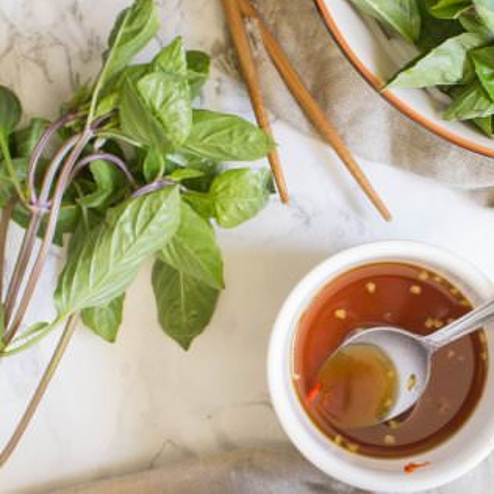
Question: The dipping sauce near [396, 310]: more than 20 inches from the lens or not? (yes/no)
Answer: Yes.

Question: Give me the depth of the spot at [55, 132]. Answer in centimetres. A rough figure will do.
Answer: The range from the camera to the spot at [55, 132] is 59 centimetres.

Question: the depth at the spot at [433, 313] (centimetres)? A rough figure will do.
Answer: The camera sees the spot at [433, 313] at a depth of 62 centimetres.

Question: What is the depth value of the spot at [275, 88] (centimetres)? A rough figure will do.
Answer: The estimated depth of the spot at [275, 88] from the camera is 62 centimetres.

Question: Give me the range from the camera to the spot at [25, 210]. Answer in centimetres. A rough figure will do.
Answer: The distance from the camera to the spot at [25, 210] is 59 centimetres.

